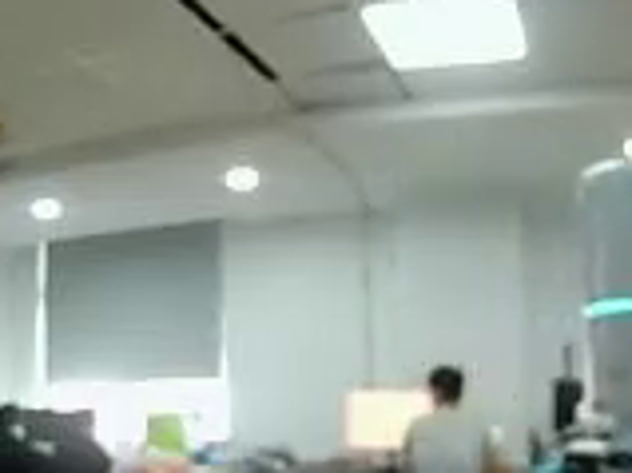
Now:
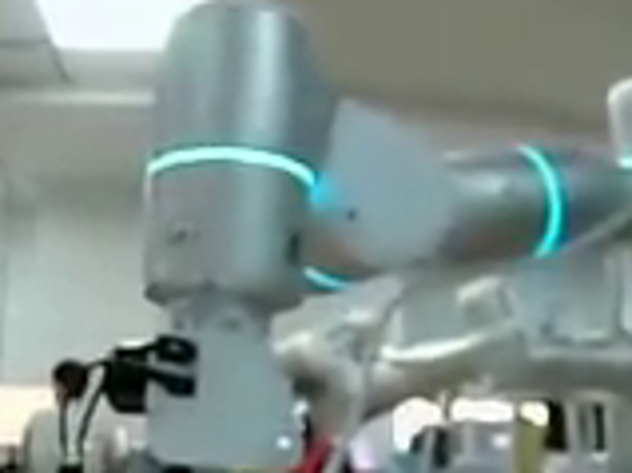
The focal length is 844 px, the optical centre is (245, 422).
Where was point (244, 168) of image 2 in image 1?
out of view
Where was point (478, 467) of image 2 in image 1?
out of view
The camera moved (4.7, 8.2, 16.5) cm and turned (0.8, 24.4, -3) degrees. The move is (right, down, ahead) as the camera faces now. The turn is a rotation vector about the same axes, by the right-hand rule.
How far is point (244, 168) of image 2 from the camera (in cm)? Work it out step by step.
Same point in image 1: out of view, so can't triangulate
Depth ≈ 45.0 cm
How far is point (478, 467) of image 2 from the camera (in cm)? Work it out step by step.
Same point in image 1: out of view, so can't triangulate
Depth ≈ 518.6 cm
